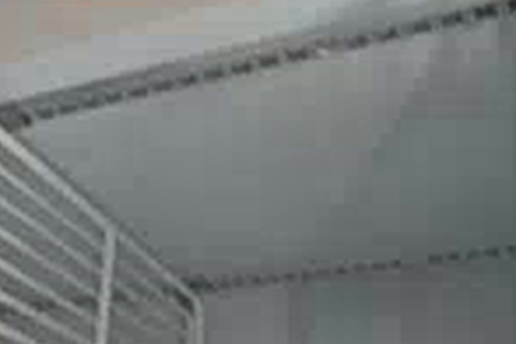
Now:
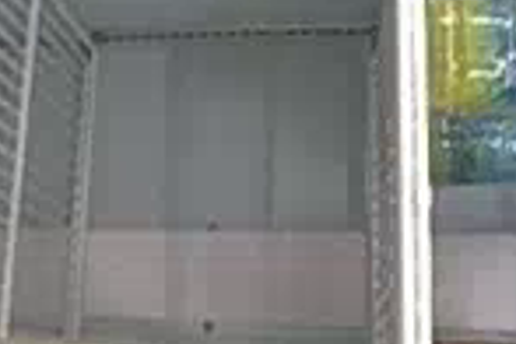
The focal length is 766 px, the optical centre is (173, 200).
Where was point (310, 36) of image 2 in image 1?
[460, 262]
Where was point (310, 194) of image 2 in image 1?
out of view
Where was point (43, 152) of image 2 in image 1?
out of view
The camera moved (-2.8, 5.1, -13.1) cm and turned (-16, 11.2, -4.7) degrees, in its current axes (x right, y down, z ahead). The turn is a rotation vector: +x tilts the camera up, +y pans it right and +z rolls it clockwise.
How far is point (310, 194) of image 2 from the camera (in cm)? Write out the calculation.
Match in image 1: out of view, so can't triangulate
Depth ≈ 72.8 cm
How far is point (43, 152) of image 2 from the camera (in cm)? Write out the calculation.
Match in image 1: out of view, so can't triangulate
Depth ≈ 73.3 cm
